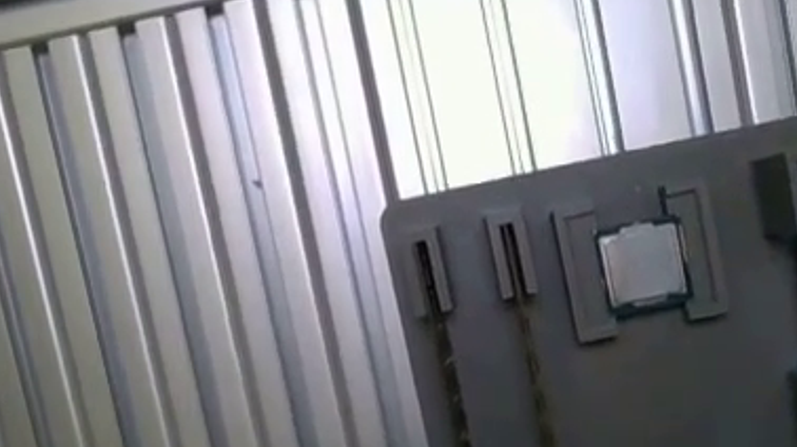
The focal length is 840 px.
Query: Sorting detections by x descending, would the CPU chip at [644, 268] come after or before an object sitting exactly at the image centre?
[A] after [B] before
Result: B
Query: Would tapping the CPU chip at [644, 268] from the right move it closer to the middle of the image?
[A] no [B] yes
Result: B
Query: If this photo were flipped top-to-bottom, on which side would the gray tray at [661, 424] appear, left or right?
[A] left [B] right
Result: B
